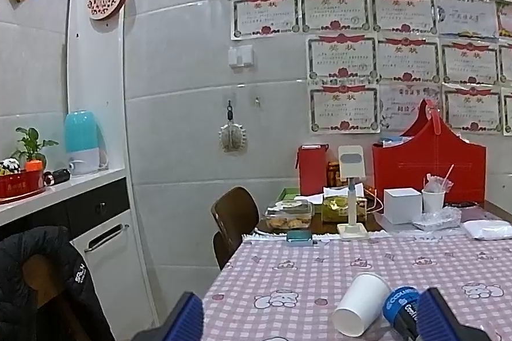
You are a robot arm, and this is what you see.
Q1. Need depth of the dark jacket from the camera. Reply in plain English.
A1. Somewhere near 67.4 centimeters.

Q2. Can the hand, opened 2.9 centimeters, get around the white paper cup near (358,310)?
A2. no

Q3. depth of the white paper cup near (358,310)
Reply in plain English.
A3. Around 49.0 centimeters.

